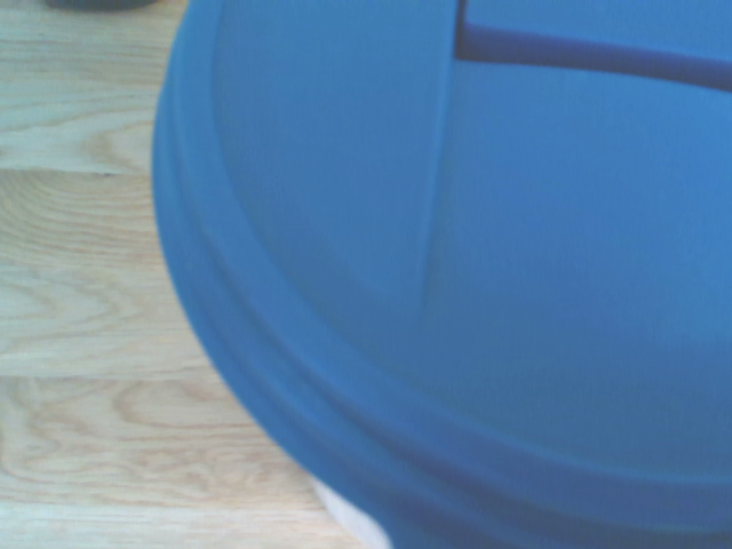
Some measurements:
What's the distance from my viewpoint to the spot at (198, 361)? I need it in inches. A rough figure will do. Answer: 11 in
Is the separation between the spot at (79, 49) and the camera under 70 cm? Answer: yes
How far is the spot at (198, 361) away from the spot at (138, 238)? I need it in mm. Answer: 66 mm
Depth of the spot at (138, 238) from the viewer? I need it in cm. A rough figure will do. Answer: 31 cm
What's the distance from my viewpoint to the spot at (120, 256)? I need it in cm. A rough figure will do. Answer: 31 cm
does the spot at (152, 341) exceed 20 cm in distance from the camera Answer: yes
